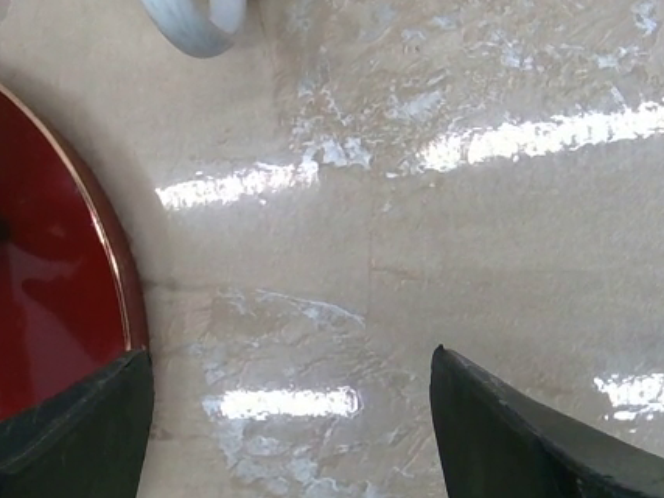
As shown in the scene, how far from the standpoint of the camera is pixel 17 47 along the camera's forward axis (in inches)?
11.90

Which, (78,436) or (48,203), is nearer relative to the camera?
(78,436)

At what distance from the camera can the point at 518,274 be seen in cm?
23.5

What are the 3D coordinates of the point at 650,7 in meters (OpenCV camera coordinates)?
(0.109, -0.082, 0.220)

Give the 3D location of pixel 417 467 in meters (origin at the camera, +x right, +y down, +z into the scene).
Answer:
(0.035, 0.090, 0.249)

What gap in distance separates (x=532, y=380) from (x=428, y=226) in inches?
2.80

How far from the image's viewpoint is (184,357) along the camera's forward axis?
0.280 metres

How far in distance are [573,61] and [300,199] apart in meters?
0.114

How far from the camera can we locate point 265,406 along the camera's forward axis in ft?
0.882

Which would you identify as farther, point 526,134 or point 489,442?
point 526,134

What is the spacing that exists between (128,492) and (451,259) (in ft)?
0.514

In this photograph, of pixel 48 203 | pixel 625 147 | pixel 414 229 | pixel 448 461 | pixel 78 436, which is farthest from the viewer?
pixel 48 203

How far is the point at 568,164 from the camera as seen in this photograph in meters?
0.229

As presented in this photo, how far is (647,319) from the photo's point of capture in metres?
0.223

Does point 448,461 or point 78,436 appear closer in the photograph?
point 78,436

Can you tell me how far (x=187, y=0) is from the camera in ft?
0.633

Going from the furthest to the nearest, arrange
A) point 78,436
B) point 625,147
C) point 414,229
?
point 414,229
point 625,147
point 78,436

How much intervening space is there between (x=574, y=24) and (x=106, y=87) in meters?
0.202

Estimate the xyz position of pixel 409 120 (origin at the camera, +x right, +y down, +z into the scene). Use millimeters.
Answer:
(30, -50, 245)

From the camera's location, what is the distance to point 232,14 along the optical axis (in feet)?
0.773

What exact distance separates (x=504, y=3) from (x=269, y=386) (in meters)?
0.179

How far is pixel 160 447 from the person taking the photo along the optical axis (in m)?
0.287

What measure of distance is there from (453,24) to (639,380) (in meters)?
0.148
